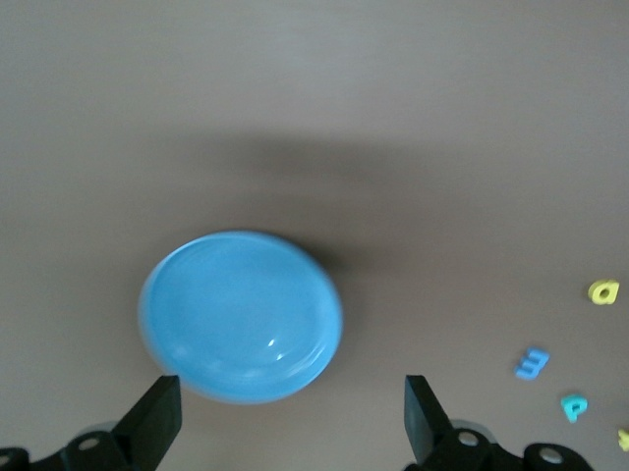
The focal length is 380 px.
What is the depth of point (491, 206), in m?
0.364
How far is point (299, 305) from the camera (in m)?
0.393
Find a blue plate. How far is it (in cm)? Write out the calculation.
Location: (241, 316)
Endpoints: (140, 316), (341, 316)
Size in the image = 341 - 140 = 201 px
True size ≈ 20.0 cm
Distance = focal length · true size / size in the image = 380 · 20.0 / 201 = 37.8 cm
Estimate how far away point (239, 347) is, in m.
0.411
